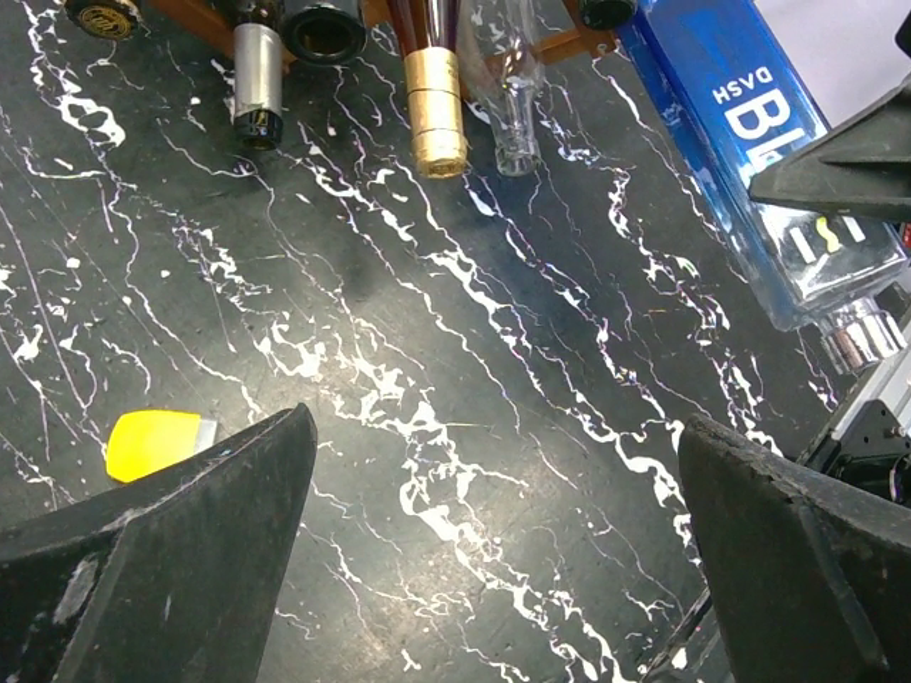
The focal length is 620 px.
Input: The blue bottle @ (820, 262) is on the left or the right of the end effector? Reply in plain English.
Output: From the hand's current position, the blue bottle @ (820, 262) is to the right.
Input: Does the extended centerline of the gripper come within 0.04 metres of the corked wine bottle @ (439, 134)? Reply YES or NO.
Output: NO
Input: Robot self-check: advance 0.32 metres in gripper direction; still short of the blue bottle @ (820, 262)? Reply YES or NO.
Output: NO
